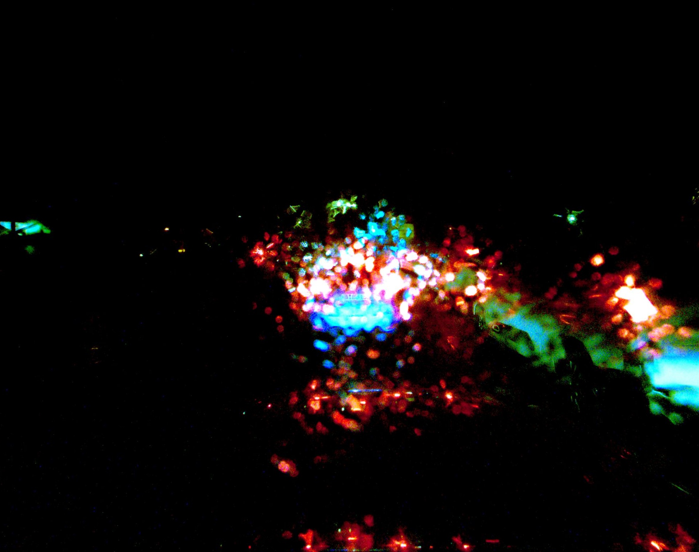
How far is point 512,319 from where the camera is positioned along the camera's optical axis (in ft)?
14.9

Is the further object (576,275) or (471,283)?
(471,283)

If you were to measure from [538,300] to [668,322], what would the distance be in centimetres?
140

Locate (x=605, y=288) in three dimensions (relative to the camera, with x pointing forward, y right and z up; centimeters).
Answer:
(275, 210, -10)

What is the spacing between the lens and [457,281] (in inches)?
383

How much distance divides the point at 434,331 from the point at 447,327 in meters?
0.47

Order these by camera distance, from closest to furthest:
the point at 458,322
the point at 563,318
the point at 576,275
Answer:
1. the point at 576,275
2. the point at 563,318
3. the point at 458,322

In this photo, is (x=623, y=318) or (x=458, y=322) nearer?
(x=623, y=318)

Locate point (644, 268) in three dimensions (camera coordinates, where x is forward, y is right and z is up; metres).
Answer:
(2.57, 2.29, 0.05)

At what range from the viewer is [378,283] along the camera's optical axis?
227 inches

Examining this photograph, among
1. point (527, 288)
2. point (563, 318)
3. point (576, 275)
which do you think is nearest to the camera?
point (576, 275)

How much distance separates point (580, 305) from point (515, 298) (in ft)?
4.57

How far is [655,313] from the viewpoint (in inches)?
99.0

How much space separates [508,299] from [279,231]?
61.4m

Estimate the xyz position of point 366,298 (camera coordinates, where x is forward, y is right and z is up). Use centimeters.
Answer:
(575, 28, -36)

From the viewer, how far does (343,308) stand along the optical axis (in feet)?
18.9

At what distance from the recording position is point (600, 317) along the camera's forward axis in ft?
8.97

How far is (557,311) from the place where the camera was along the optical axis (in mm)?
3409

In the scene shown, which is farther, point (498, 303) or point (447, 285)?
point (447, 285)

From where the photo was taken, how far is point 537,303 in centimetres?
386

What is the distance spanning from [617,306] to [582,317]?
17.0 inches

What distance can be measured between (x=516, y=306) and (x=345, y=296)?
259cm

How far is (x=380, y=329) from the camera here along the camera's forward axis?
571 centimetres
